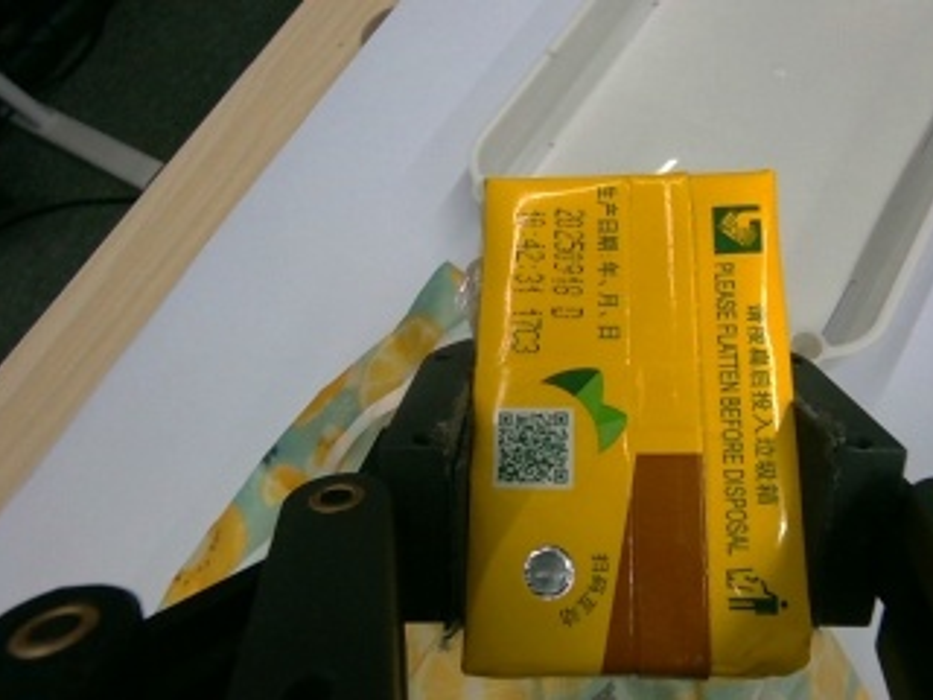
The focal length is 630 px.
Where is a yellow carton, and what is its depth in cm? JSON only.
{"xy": [637, 564], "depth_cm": 7.9}
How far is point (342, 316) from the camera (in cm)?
33.3
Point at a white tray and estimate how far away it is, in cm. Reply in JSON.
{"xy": [855, 94], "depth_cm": 33.6}
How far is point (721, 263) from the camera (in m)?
0.09
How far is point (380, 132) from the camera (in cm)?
37.3
